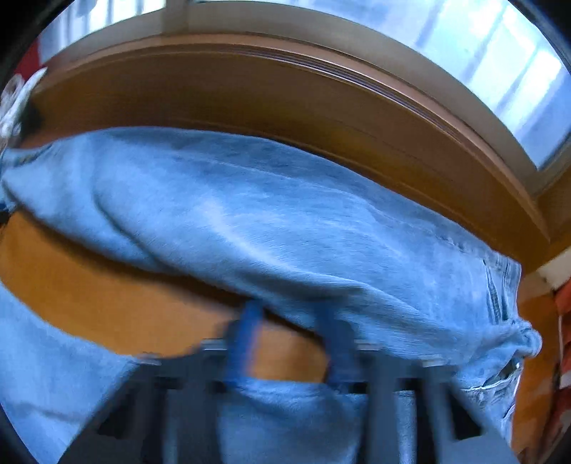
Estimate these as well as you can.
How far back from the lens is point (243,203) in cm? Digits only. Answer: 11.4
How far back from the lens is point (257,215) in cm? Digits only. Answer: 11.0
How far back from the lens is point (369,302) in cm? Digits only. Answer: 9.8
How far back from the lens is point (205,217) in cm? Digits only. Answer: 10.1
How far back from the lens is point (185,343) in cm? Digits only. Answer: 9.0
